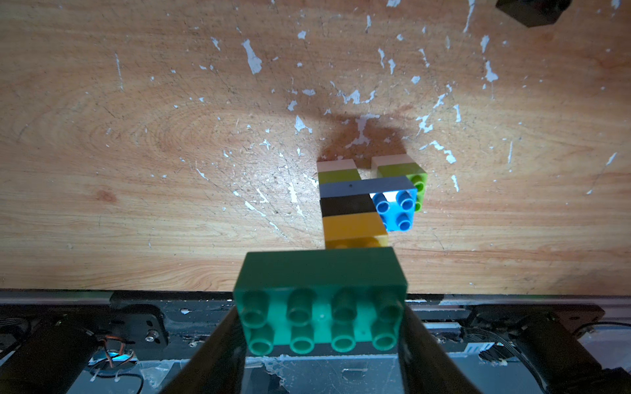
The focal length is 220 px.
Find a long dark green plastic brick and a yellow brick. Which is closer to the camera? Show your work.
Long dark green plastic brick: pixel (310, 297), depth ≈ 7.9 cm
Yellow brick: pixel (358, 230), depth ≈ 11.3 cm
Comparison: 7.9 < 11.3
Answer: long dark green plastic brick
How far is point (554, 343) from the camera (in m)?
0.30
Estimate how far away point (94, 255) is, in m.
0.23
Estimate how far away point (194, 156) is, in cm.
18.4
